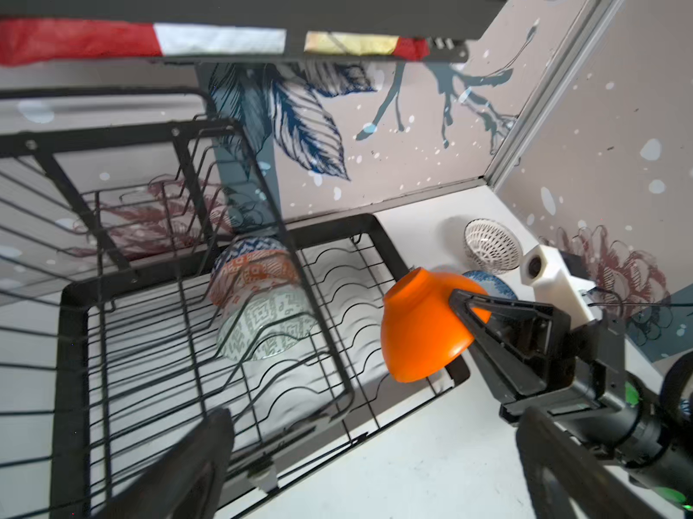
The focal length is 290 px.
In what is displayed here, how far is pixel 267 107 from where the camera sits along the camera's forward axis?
41.4 centimetres

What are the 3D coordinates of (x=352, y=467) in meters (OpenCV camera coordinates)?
(0.009, 0.231, 0.355)

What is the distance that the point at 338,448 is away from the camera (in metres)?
0.363

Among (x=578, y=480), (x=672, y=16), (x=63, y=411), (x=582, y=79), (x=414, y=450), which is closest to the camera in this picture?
(x=578, y=480)

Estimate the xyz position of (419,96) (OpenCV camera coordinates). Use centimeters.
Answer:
(12.9, -27.0, 50.1)

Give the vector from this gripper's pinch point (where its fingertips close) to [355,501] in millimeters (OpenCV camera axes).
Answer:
(4, 208, 242)

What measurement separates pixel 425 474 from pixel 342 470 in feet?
0.340

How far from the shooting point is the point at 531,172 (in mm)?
675

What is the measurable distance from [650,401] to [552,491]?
180 millimetres

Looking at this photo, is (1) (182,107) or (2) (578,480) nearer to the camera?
(2) (578,480)

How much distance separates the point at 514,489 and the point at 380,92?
1.847 feet

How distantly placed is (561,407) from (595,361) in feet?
0.116

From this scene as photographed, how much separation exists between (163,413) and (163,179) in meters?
0.280

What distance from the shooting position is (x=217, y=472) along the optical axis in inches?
3.61

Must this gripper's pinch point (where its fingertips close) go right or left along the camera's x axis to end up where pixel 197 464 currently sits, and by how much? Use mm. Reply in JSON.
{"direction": "left", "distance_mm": 47}

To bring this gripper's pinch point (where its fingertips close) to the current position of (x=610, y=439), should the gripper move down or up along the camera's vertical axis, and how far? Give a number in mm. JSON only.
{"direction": "down", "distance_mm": 62}

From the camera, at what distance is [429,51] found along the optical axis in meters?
0.257

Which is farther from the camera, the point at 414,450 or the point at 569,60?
the point at 569,60

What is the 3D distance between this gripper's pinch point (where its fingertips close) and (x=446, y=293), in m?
0.156

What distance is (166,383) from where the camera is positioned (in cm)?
37.4

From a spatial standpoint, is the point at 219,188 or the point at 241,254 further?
the point at 219,188

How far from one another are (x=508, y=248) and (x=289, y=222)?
1.407 feet

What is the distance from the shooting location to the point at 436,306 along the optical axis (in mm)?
226

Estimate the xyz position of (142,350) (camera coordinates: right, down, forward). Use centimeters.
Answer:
(-24.8, 10.4, 38.5)

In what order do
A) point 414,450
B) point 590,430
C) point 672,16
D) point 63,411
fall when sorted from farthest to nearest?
point 672,16 → point 414,450 → point 63,411 → point 590,430

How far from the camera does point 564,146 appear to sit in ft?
1.934

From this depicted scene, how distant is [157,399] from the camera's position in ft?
1.194
